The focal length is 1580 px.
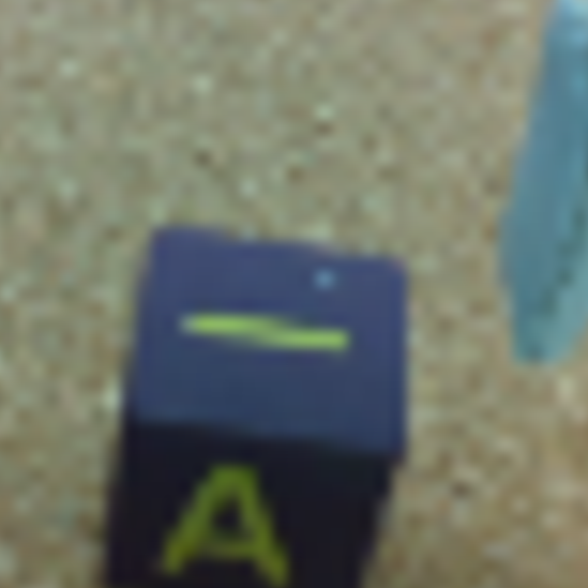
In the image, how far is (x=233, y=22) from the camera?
0.309 meters

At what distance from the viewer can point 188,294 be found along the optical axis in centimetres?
20.2

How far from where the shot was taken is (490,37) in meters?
0.318

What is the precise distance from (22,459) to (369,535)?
0.177ft

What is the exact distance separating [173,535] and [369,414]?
0.030 m

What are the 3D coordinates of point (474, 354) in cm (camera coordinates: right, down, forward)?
(2.8, 1.0, 25.3)

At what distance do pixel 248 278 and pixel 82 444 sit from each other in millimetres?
40

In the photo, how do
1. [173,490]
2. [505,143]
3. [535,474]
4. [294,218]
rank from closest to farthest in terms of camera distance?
[173,490]
[535,474]
[294,218]
[505,143]

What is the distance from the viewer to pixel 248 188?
27.4 centimetres

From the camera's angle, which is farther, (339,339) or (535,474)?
(535,474)

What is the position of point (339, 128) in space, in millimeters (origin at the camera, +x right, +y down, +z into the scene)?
(8, -30, 290)

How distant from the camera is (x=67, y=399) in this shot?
233 millimetres

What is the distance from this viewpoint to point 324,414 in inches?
7.56

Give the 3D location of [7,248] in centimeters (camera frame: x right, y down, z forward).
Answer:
(-4.6, -0.7, 25.4)

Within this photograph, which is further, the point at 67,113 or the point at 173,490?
the point at 67,113

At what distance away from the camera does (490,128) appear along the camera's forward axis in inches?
11.68

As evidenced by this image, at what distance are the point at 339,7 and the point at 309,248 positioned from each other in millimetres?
118

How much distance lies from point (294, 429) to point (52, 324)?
0.217 feet

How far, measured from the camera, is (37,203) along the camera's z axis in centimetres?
26.2

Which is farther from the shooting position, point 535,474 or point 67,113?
point 67,113

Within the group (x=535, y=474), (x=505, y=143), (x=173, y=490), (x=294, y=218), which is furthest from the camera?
(x=505, y=143)

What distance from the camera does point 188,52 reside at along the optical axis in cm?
30.0

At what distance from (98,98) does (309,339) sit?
0.335ft
